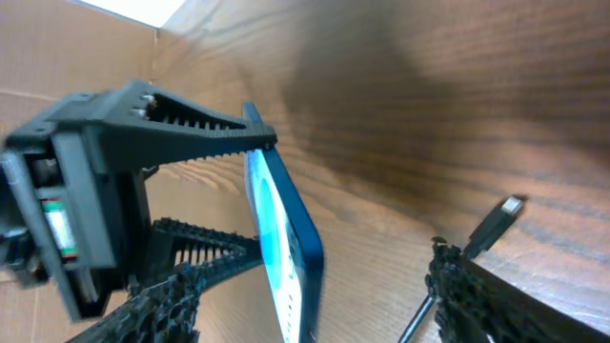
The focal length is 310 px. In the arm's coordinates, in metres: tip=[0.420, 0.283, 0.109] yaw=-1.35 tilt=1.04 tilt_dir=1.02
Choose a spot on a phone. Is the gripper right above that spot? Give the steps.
Phone: pixel (291, 243)
Where the gripper would land: (305, 283)
Gap right in the image ≈ -0.009 m
Gap up in the image ≈ 0.012 m
Image right, in the arm's axes = (cos(yaw), sin(yaw)) = (cos(-1.35), sin(-1.35)) = (0.219, -0.976)
Image up, in the arm's axes = (-sin(yaw), cos(yaw)) = (0.976, 0.219)
Move = gap right × image right + gap up × image up = -0.009 × (0.219, -0.976) + 0.012 × (0.976, 0.219) = (0.010, 0.011) m
Target = tip + move = (0.420, 0.283) + (0.010, 0.011) = (0.430, 0.294) m
Distance to move = √(0.010² + 0.011²) = 0.015 m
Lined up (within 0.02 m)? 0.015 < 0.02, so yes
